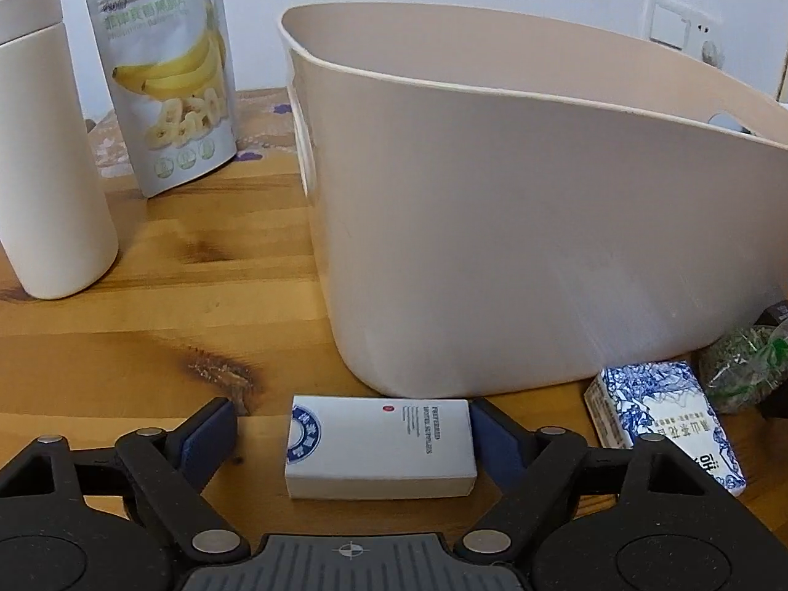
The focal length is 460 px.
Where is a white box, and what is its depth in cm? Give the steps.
Pixel: (380, 458)
Edge pixels: (287, 446), (474, 452)
Apparent size = √((474 − 287)² + (452 − 446)²) = 187 px
True size ≈ 5.6 cm
Depth = focal length × true size ÷ apparent size = 460 × 5.6 ÷ 187 = 13.8 cm
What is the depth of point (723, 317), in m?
0.153
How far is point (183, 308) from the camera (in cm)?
20.8
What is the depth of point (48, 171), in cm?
17.2
